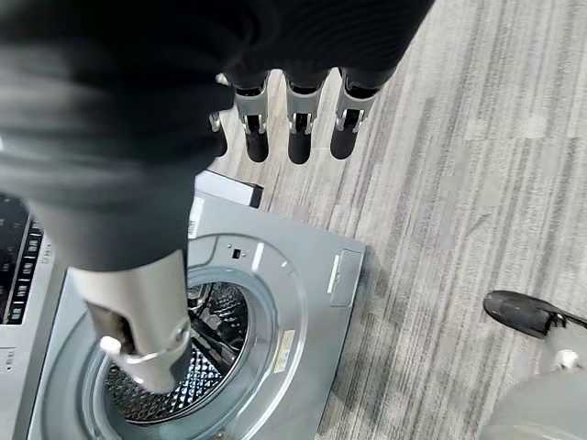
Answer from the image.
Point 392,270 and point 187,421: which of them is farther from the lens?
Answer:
Point 392,270, it's more distant.
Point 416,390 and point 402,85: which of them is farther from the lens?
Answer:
Point 402,85, it's more distant.
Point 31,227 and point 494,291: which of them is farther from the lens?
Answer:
Point 494,291, it's more distant.
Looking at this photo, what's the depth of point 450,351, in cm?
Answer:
The camera is 62.4 centimeters from point 450,351.
